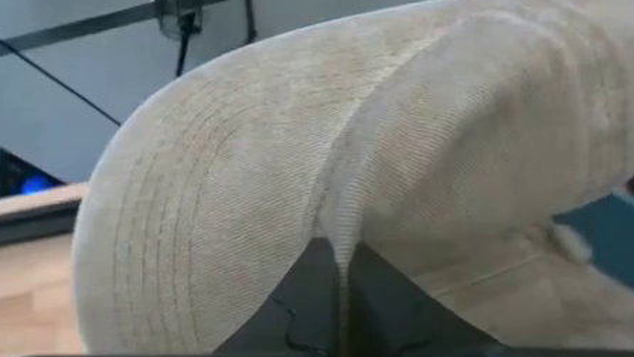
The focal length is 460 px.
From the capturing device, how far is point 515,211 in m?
0.128

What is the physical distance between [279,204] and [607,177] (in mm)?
95

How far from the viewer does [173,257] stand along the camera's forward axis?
117 millimetres

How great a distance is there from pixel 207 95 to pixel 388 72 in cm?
5.2

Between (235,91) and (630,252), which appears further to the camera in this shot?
(630,252)

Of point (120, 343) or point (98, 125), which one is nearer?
point (120, 343)

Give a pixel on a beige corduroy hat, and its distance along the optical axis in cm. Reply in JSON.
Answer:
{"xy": [437, 122], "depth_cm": 11.2}

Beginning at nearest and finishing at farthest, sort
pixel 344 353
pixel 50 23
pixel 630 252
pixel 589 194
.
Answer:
pixel 344 353
pixel 589 194
pixel 630 252
pixel 50 23

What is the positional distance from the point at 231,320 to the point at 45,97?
1.635 metres

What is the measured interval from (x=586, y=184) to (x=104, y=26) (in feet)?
5.577

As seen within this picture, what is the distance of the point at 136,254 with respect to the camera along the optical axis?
119mm

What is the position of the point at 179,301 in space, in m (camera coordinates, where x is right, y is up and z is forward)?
(-0.035, -0.031, 0.116)

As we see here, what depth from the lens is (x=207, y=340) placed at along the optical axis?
11.5 centimetres

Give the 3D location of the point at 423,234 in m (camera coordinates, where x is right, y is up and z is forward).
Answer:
(0.027, -0.014, 0.119)

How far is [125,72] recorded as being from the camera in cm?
145.2

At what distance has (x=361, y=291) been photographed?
8.0 cm

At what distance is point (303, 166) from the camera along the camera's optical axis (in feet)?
0.378

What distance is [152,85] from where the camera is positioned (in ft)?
4.659
